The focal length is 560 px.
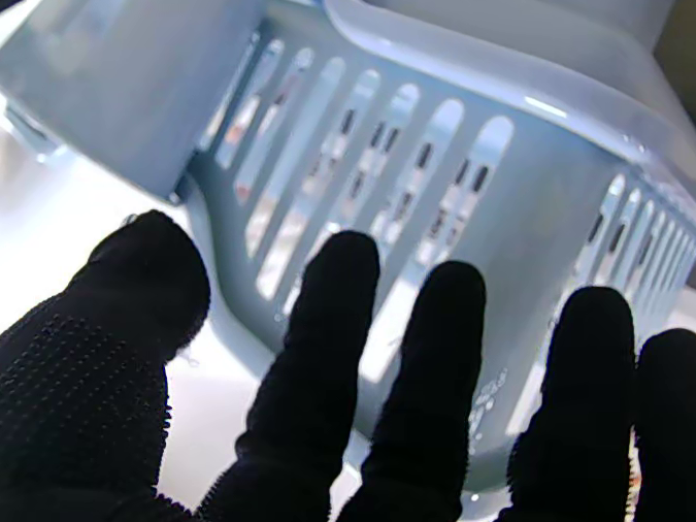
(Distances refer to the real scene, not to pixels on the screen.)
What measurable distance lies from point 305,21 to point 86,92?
9.6cm

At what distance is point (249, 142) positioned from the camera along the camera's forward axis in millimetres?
256

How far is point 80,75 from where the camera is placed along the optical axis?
0.23m

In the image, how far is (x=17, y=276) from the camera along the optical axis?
1130 millimetres

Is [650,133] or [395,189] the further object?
[395,189]

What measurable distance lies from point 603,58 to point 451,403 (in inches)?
4.68

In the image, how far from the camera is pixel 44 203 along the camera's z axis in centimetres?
110.4

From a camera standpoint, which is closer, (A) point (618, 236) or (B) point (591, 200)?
(B) point (591, 200)

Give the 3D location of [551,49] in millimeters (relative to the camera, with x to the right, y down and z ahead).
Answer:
(64, -67, 176)

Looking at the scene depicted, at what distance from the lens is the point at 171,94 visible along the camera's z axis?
0.24 m

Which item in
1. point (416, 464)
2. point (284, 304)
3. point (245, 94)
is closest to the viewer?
point (416, 464)

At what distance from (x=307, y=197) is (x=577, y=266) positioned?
0.351 feet

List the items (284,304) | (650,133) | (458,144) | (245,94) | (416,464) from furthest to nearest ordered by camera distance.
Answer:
(245,94)
(284,304)
(458,144)
(650,133)
(416,464)

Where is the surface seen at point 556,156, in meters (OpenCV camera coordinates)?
(0.067, -0.033, 0.178)

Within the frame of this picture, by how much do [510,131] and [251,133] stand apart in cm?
12.1

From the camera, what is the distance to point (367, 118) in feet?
0.72

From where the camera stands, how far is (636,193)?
207 mm

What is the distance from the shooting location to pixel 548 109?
16.7 centimetres

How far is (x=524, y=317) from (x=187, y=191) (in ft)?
0.53

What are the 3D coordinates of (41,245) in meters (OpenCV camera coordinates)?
(-0.583, -0.030, 1.102)

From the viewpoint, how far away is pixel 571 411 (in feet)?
0.37

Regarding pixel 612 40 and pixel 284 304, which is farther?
pixel 284 304

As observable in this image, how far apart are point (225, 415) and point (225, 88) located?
694 mm
